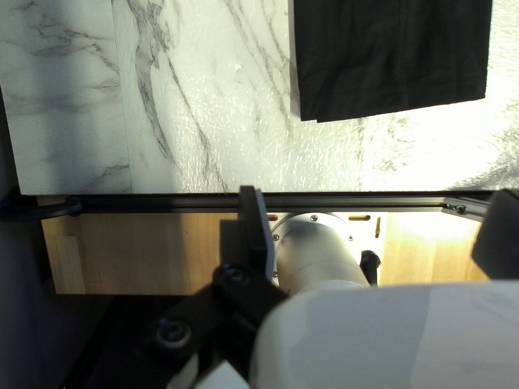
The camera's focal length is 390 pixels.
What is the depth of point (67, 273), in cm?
58.8
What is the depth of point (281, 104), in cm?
46.6
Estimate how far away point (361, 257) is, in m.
0.528
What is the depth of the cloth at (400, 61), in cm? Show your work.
True span ~ 20.2 cm
Endpoints: (296, 61), (487, 61)
Apparent span = 487 - 296 = 191 px
Distance = focal length * true span / apparent span = 390 * 20.2 / 191 = 41.2 cm
